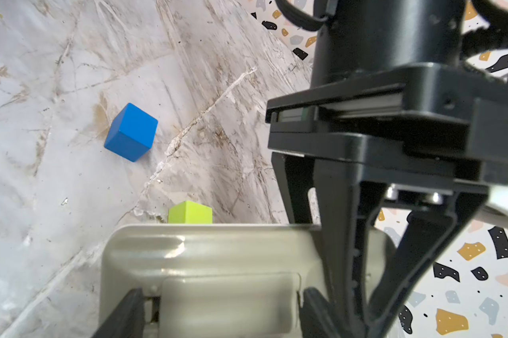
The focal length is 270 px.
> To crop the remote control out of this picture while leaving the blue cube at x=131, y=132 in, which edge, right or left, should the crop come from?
Right.
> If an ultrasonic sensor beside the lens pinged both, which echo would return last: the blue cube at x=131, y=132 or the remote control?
The blue cube.
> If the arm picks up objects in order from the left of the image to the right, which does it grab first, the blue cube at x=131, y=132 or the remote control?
The blue cube.
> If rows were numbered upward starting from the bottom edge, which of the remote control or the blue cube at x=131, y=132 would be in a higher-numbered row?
The blue cube.
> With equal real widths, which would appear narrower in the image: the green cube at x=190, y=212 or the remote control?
The green cube.
